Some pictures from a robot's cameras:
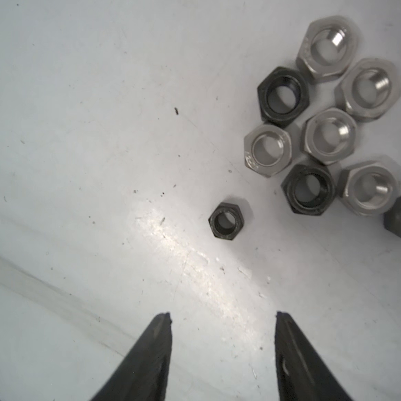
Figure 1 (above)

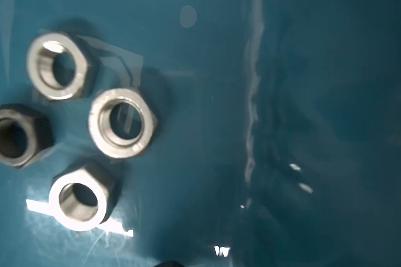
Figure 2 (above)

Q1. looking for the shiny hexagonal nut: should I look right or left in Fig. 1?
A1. right

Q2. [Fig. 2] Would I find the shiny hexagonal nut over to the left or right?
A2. left

